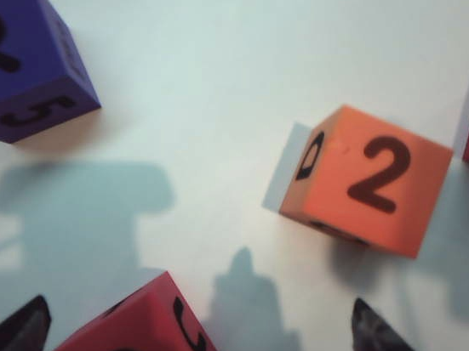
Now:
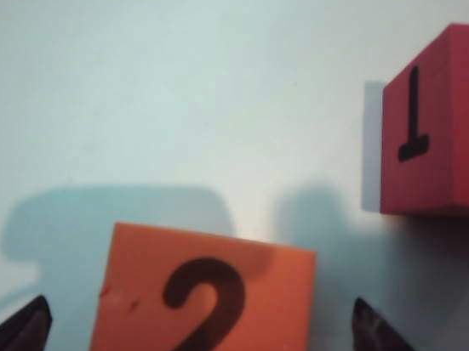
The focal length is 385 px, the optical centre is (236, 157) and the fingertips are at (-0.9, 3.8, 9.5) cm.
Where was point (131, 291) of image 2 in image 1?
[347, 143]
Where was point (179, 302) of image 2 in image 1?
[372, 156]
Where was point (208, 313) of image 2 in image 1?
[386, 166]
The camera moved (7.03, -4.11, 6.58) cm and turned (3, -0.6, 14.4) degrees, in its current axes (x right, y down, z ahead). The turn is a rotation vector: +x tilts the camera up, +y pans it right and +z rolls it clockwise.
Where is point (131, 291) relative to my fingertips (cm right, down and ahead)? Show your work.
In image 1: (347, 143)
Lens distortion: small
With the camera's turn undone = (347, 143) rotated by (-3, 0.6, -14.4) degrees = (347, 135)
Shift in x = 347 - 131 = 216 px
Pixels from centre = 347 - 236 = 111 px
Depth = (focal length * move right - pixels from centre * move ahead) / shift = (385 * 7.03 - 111 * 6.58) / 216 = (2706.55 - 730.38) / 216 = 1976.17 / 216 = 9.1 cm
Right of the camera = (x - centre x) * depth / focal length = (131 - 236) * 9.1 / 385 = -2.5 cm
Down from the camera = (y - centre y) * depth / focal length = (291 - 157) * 9.1 / 385 = 3.2 cm
Offset = (right, down, depth) - fingertips = (-2.5, 3.2, 9.1) - (-0.9, 3.8, 9.5) = (-1.6, -0.6, -0.4) cm
Would the fingertips close on that exact spot? yes
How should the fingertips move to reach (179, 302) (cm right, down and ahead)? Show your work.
In image 1: (372, 156)
Lens distortion: small
With the camera's turn undone = (372, 156) rotated by (-3, 0.6, -14.4) degrees = (374, 142)
Shift in x = 374 - 179 = 195 px
Pixels from centre = 374 - 236 = 138 px
Depth = (focal length * move right - pixels from centre * move ahead) / shift = (385 * 7.03 - 138 * 6.58) / 195 = (2706.55 - 908.04) / 195 = 1798.51 / 195 = 9.2 cm
Right of the camera = (x - centre x) * depth / focal length = (179 - 236) * 9.2 / 385 = -1.4 cm
Down from the camera = (y - centre y) * depth / focal length = (302 - 157) * 9.2 / 385 = 3.5 cm
Offset = (right, down, depth) - fingertips = (-1.4, 3.5, 9.2) - (-0.9, 3.8, 9.5) = (-0.5, -0.3, -0.3) cm
Would the fingertips close on that exact spot? yes
